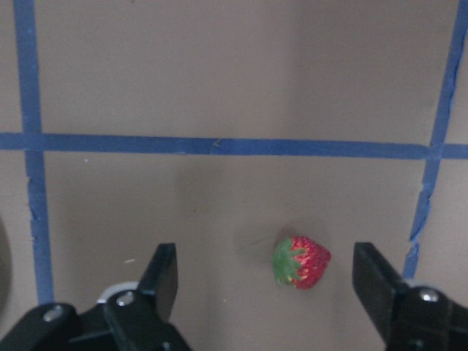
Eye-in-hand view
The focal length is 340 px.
[request] Where is the strawberry at column 301, row 259 relative to my fingertips, in my own frame? Tell me briefly.
[reply] It needs 2.3 centimetres right, 1.9 centimetres down and 3.6 centimetres forward.
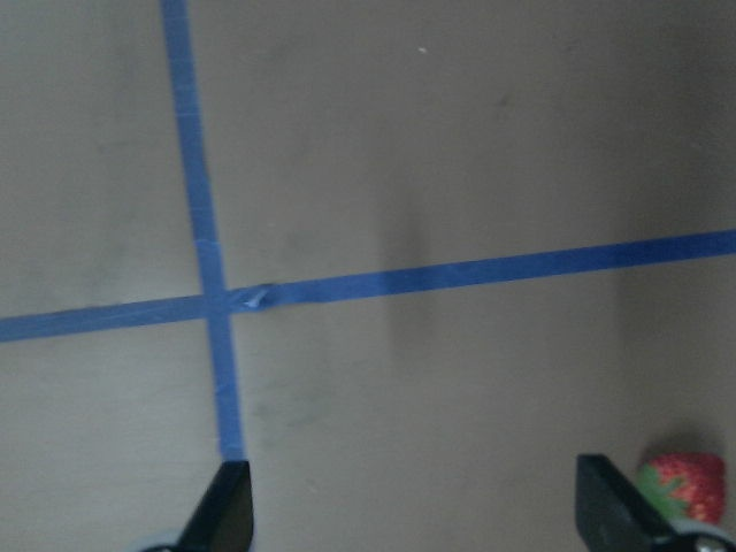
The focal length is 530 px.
[request] Where is the strawberry at column 683, row 483 relative to my fingertips, in my own frame? Tell me briefly.
[reply] It needs 10.7 centimetres right, 2.5 centimetres down and 4.1 centimetres forward.
